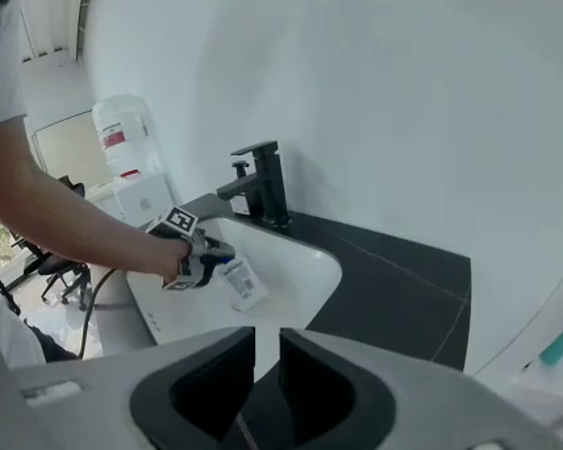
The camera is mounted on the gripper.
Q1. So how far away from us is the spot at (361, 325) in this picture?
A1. 22.3 cm.

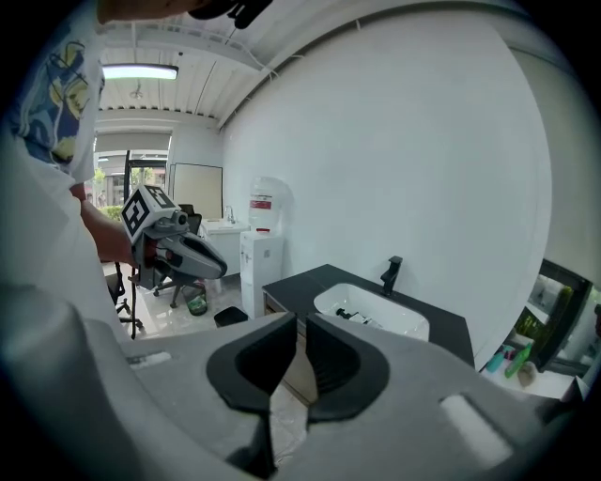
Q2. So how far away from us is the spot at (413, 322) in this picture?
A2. 44.0 cm.

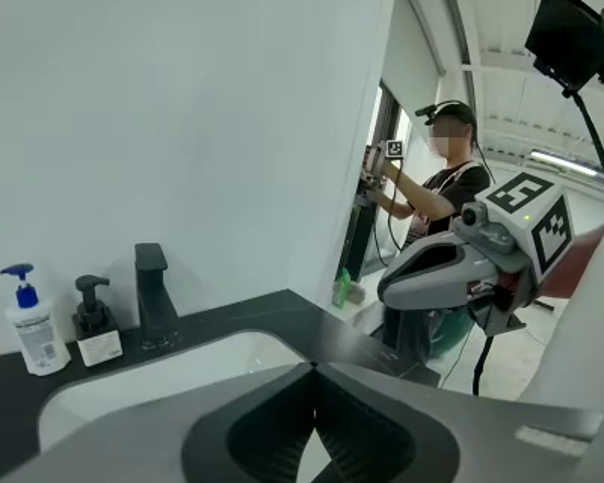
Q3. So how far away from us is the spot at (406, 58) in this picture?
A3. 118.4 cm.

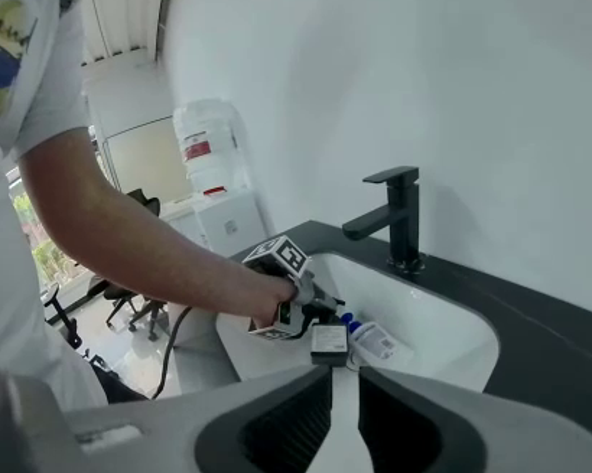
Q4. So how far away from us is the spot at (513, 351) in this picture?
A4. 15.8 cm.

